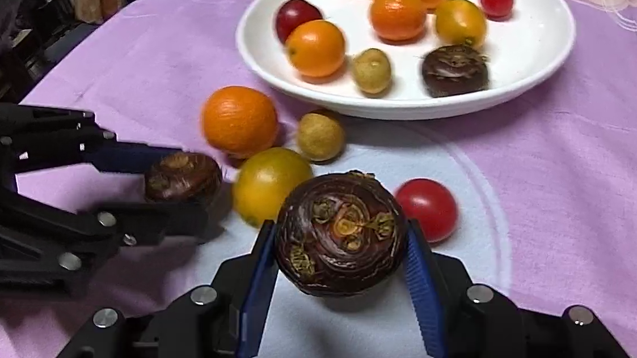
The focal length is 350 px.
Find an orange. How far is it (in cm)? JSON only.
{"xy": [239, 122], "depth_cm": 17.6}
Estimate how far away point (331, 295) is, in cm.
10.6
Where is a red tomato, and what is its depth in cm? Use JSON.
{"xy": [425, 201], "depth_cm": 14.1}
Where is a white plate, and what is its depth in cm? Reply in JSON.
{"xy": [526, 47], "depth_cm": 22.4}
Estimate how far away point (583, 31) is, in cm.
24.7
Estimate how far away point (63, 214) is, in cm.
9.9
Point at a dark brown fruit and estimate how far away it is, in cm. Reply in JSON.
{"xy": [340, 226], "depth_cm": 10.6}
